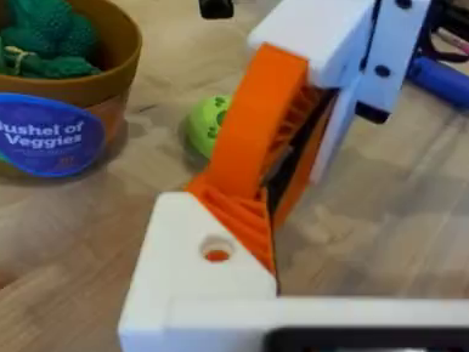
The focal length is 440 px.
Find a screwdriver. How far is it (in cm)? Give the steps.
Pixel: (439, 78)
Edge pixels: (448, 102), (463, 74)
Size in the image = √((463 − 448)² + (102 − 74)²) = 32 px
Actual size ≈ 4.4 cm
Distance = focal length × actual size / size in the image = 440 × 4.4 / 32 = 60.5 cm
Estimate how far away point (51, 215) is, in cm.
30.4
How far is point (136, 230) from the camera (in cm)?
31.7
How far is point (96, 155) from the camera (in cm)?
33.5
